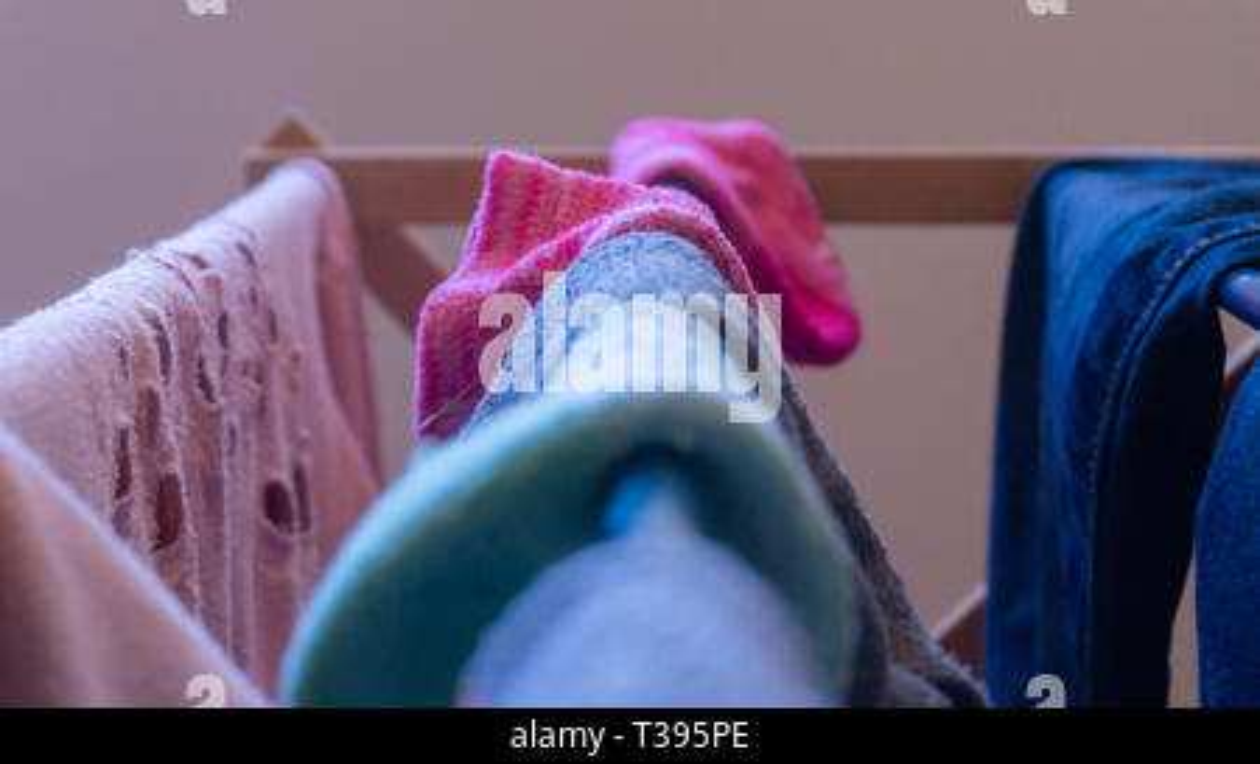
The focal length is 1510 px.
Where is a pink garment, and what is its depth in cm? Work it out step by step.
Location: (519, 264)
Edge pixels: (418, 354), (667, 188)
Apparent size = sqrt((667 - 418)^2 + (354 - 188)^2) = 299 px
True size: about 8.0 cm
Distance from the camera = focal length * true size / apparent size = 1510 * 8.0 / 299 = 40.4 cm
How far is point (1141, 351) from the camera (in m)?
0.493
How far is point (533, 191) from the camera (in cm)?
42.8
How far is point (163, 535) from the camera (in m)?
0.438
